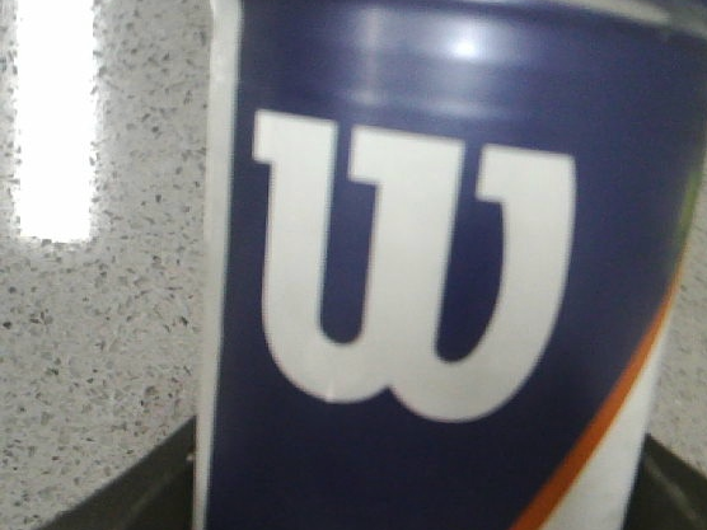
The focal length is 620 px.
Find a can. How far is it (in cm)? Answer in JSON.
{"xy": [453, 173], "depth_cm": 6.4}
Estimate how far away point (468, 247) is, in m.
0.07
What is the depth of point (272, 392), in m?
0.07
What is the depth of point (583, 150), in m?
0.07
